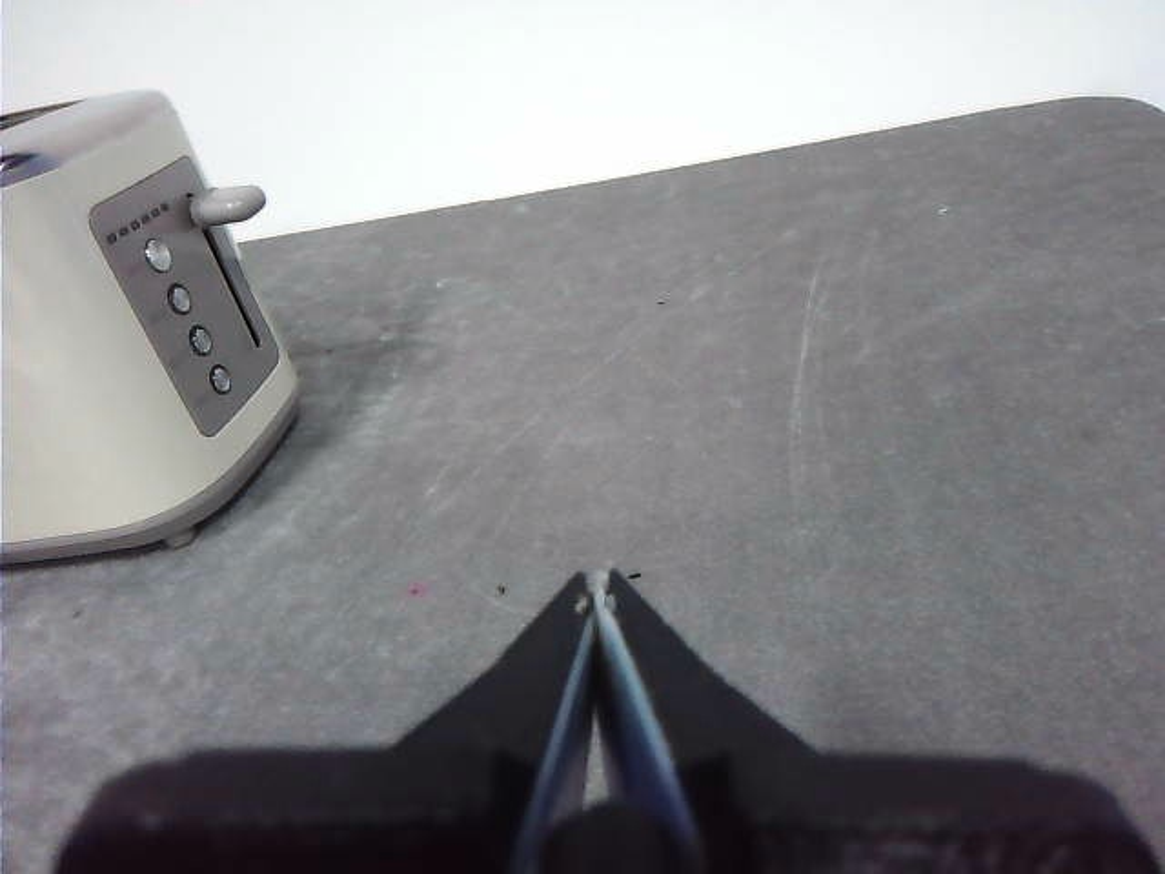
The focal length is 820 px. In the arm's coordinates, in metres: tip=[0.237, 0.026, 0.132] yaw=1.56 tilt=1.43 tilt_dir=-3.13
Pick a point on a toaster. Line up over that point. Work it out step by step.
Toaster: pixel (151, 390)
Going straight down, the gripper lands: below the image
Gap right in the image ≈ -0.198 m
Gap up in the image ≈ 0.224 m
Image right, in the arm's axes = (cos(yaw), sin(yaw)) = (cos(1.56), sin(1.56)) = (0.011, 1.000)
Image up, in the arm's axes = (-sin(yaw), cos(yaw)) = (-1.000, 0.011)
Move = gap right × image right + gap up × image up = -0.198 × (0.011, 1.000) + 0.224 × (-1.000, 0.011) = (-0.226, -0.196) m
Target = tip + move = (0.237, 0.026) + (-0.226, -0.196) = (0.011, -0.170) m
Length of the move = √((-0.226)² + (-0.196)²) = 0.299 m
Lined up already (within 0.02 m)? 0.299 ≥ 0.02, so no
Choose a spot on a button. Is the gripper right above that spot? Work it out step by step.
Button: pixel (159, 255)
Going straight down, the gripper lands: below the image
Gap right in the image ≈ -0.191 m
Gap up in the image ≈ 0.257 m
Image right, in the arm's axes = (cos(yaw), sin(yaw)) = (cos(1.56), sin(1.56)) = (0.011, 1.000)
Image up, in the arm's axes = (-sin(yaw), cos(yaw)) = (-1.000, 0.011)
Move = gap right × image right + gap up × image up = -0.191 × (0.011, 1.000) + 0.257 × (-1.000, 0.011) = (-0.259, -0.188) m
Target = tip + move = (0.237, 0.026) + (-0.259, -0.188) = (-0.022, -0.162) m
Length of the move = √((-0.259)² + (-0.188)²) = 0.320 m
Lined up (within 0.02 m)? 0.320 ≥ 0.02, so no
